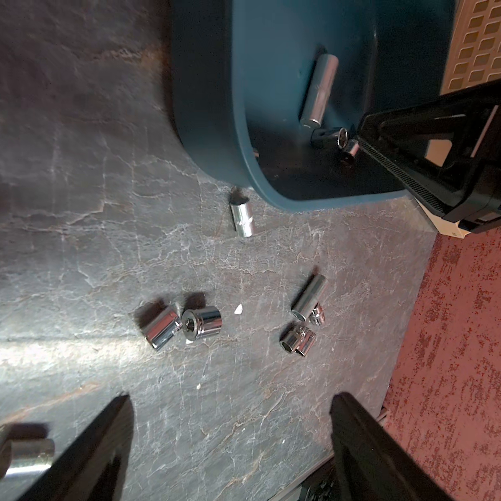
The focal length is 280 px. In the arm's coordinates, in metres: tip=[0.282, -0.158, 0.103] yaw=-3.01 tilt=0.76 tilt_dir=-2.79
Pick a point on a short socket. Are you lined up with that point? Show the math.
Short socket: at (161, 329)
Spot straight below the gripper: (119, 304)
Gap right in the image ≈ 0.017 m
Gap up in the image ≈ -0.016 m
Image right, in the arm's axes = (cos(yaw), sin(yaw)) = (cos(-3.01), sin(-3.01)) = (-0.991, -0.131)
Image up, in the arm's axes = (-sin(yaw), cos(yaw)) = (0.131, -0.991)
Move = gap right * image right + gap up * image up = 0.017 * (-0.991, -0.131) + (-0.016) * (0.131, -0.991) = (-0.019, 0.014) m
Target = tip + move = (0.282, -0.158) + (-0.019, 0.014) = (0.263, -0.144) m
Length of the move = sqrt((-0.019)^2 + 0.014^2) = 0.024 m
Lined up (within 0.02 m)? 0.024 >= 0.02, so no
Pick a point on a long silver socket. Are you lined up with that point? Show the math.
Long silver socket: at (320, 87)
Spot straight below the gripper: (119, 304)
Gap right in the image ≈ 0.160 m
Gap up in the image ≈ 0.119 m
Image right, in the arm's axes = (cos(yaw), sin(yaw)) = (cos(-3.01), sin(-3.01)) = (-0.991, -0.131)
Image up, in the arm's axes = (-sin(yaw), cos(yaw)) = (0.131, -0.991)
Move = gap right * image right + gap up * image up = 0.160 * (-0.991, -0.131) + 0.119 * (0.131, -0.991) = (-0.143, -0.139) m
Target = tip + move = (0.282, -0.158) + (-0.143, -0.139) = (0.139, -0.297) m
Length of the move = sqrt((-0.143)^2 + (-0.139)^2) = 0.199 m
Lined up (within 0.02 m)? 0.199 >= 0.02, so no
